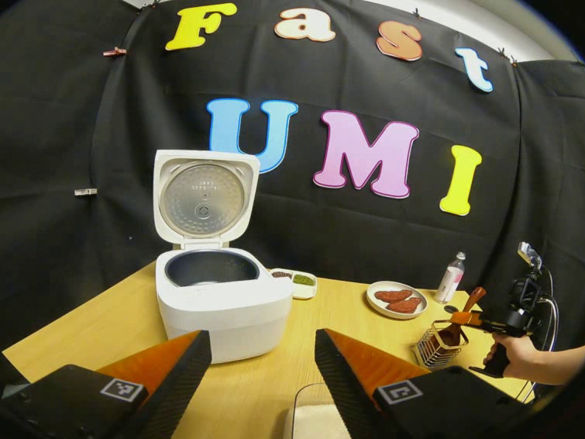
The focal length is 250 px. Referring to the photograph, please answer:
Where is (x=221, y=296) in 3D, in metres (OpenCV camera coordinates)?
(-0.106, 0.135, 0.353)

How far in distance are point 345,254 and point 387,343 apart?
17.18 inches

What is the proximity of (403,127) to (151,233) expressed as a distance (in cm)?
108.7

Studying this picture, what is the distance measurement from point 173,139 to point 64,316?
0.773 m

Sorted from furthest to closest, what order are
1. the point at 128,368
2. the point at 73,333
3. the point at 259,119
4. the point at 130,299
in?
the point at 259,119
the point at 130,299
the point at 73,333
the point at 128,368

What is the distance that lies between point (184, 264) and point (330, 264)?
1.807ft

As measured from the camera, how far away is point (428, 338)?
17.19 inches

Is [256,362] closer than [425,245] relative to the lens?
Yes

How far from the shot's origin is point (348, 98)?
2.515ft

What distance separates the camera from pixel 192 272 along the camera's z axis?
0.542 meters

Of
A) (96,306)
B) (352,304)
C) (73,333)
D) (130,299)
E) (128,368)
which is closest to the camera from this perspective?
(128,368)

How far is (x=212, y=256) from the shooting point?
57.4cm

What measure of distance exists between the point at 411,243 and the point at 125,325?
942 mm

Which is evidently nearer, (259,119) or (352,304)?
(352,304)

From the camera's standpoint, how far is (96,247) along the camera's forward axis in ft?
2.814

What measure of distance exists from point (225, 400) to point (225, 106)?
3.137 feet

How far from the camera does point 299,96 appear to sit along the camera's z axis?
0.778m

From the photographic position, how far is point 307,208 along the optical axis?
2.849 feet

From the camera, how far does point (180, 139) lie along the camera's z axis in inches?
32.13

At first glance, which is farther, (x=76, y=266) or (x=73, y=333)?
(x=76, y=266)

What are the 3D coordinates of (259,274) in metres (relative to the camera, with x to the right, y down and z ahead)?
(-0.067, 0.132, 0.511)

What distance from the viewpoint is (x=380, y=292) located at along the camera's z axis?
74.3 cm

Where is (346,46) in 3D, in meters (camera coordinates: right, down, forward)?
(0.235, -0.744, 0.708)
